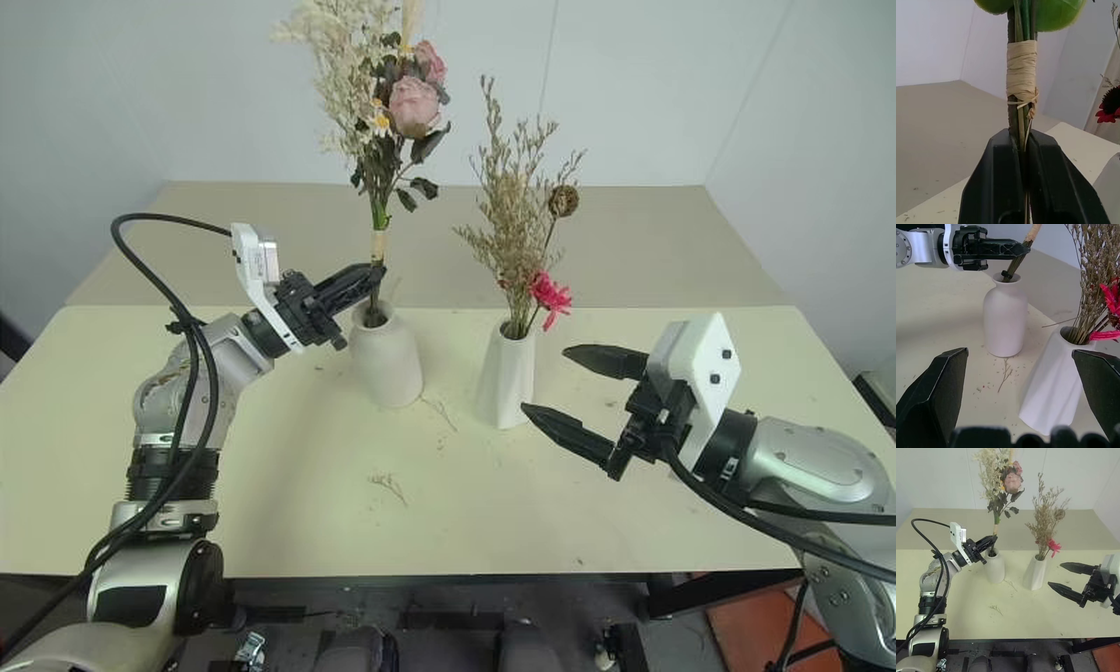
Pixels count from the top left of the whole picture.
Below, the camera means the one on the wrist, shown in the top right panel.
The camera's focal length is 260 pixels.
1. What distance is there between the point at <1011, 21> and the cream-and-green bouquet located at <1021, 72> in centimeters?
2.1 cm
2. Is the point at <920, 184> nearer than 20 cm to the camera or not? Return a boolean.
false
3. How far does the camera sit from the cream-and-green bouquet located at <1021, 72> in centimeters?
9.1 cm
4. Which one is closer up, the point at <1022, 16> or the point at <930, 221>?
the point at <1022, 16>
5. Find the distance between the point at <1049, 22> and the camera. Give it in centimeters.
9.8 cm
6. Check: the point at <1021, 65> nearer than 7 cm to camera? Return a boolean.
false
